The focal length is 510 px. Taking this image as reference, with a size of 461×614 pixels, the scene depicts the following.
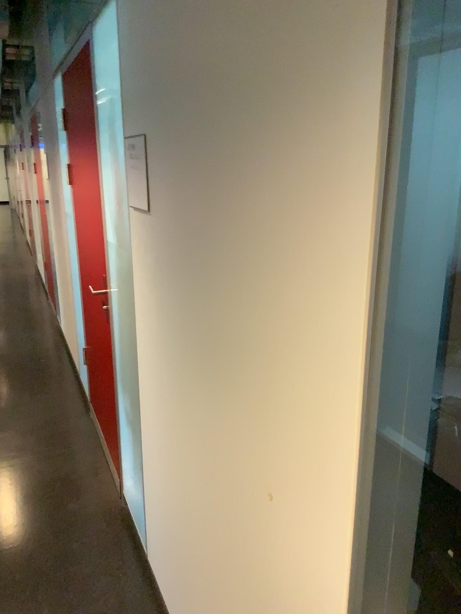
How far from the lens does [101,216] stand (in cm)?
239

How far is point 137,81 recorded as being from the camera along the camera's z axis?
1.51 metres

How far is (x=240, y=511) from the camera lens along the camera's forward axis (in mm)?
1060

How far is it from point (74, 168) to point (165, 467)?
166cm

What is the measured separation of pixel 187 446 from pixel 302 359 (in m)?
0.74

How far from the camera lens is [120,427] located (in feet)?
7.66

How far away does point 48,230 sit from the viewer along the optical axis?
4.64 metres

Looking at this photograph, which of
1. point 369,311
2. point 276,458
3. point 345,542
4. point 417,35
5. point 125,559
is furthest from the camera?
point 125,559

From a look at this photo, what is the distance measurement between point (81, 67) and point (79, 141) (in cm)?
34

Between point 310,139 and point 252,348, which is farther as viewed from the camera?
point 252,348

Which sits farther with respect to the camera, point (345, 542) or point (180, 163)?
point (180, 163)

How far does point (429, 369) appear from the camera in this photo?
63 cm

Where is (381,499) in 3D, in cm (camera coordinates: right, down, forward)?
(20, 26, 67)

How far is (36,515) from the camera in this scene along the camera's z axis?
2420 mm

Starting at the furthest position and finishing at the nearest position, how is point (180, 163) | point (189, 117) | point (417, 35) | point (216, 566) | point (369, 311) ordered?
1. point (216, 566)
2. point (180, 163)
3. point (189, 117)
4. point (369, 311)
5. point (417, 35)

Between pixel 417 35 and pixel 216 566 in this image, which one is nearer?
pixel 417 35

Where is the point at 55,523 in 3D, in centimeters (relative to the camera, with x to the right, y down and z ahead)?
(-81, 104, 237)

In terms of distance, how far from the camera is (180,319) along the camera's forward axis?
132cm

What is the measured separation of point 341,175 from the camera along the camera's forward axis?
62 centimetres

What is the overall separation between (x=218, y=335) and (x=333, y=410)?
41 cm

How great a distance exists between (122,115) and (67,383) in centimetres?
266

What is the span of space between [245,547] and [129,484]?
140cm

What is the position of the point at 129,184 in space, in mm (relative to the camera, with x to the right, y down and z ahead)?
(-333, -386, 1696)
